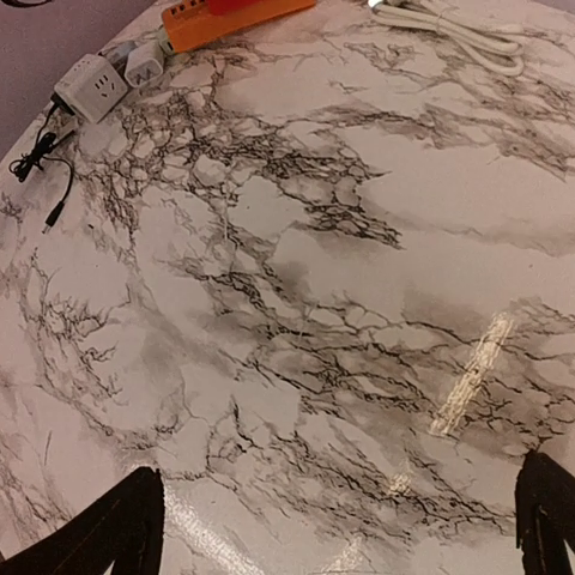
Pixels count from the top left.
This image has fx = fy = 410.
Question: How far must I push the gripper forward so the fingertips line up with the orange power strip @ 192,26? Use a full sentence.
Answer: The remaining forward travel before the fingers are even with the orange power strip @ 192,26 is 36.4 centimeters.

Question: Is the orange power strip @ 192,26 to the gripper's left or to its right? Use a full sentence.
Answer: With respect to the fingers, the orange power strip @ 192,26 is located on the left.

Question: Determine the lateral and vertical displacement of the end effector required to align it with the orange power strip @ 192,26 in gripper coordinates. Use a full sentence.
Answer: Aligning the claw with the orange power strip @ 192,26 in the gripper's own frame takes 13.8 centimeters to the left and 16.9 centimeters up.

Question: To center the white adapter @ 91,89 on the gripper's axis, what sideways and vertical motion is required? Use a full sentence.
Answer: The alignment correction needed for the white adapter @ 91,89 in gripper coordinates is 25.2 centimeters to the left and 11.8 centimeters up.

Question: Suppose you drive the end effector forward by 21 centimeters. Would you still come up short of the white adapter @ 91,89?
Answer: yep

